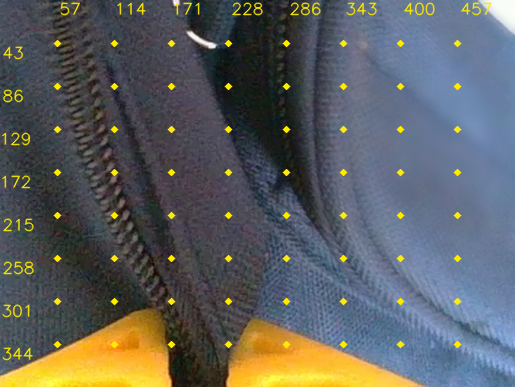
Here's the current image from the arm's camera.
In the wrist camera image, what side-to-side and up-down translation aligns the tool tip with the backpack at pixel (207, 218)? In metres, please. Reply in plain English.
Slide 0.001 metres to the right and 0.023 metres up.
